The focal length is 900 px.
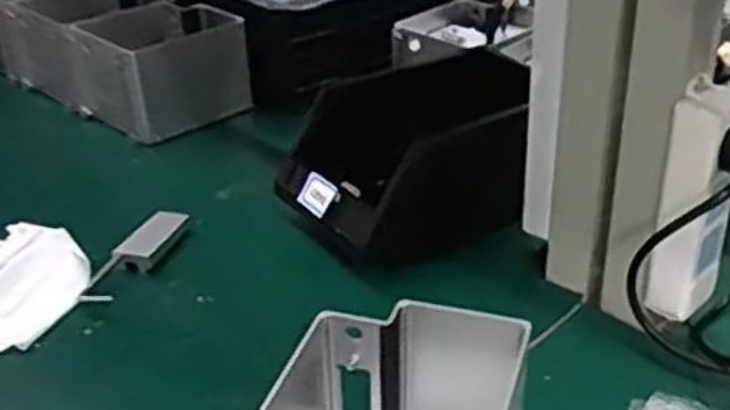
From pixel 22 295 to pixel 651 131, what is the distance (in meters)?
0.501

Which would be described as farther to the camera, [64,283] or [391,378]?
[64,283]

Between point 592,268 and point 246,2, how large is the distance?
531mm

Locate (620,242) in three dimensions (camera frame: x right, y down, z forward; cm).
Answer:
(19.7, 2.9, 67.8)

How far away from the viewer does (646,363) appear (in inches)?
25.86

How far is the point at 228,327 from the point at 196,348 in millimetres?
30

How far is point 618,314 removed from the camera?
69.1cm

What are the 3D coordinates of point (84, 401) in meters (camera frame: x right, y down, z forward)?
(-0.199, 0.141, 0.656)

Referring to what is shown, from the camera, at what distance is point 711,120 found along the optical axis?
57.8 cm

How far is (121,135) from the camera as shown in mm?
1022

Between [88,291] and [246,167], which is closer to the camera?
[88,291]

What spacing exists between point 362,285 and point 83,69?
1.562ft

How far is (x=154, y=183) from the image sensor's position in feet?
3.043

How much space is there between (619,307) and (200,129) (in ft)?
1.793

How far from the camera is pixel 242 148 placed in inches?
38.51

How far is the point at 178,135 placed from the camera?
103.2 cm

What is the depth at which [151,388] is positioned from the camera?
0.658m

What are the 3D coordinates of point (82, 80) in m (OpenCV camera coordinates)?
(-0.312, -0.136, 1.042)

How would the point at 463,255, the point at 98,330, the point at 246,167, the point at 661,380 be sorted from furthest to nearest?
the point at 246,167, the point at 463,255, the point at 98,330, the point at 661,380

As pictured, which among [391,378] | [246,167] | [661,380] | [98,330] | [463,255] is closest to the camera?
[391,378]

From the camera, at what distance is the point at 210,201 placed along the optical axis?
2.882 ft

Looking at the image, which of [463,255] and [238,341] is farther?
[463,255]

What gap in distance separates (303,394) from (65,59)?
0.647 m
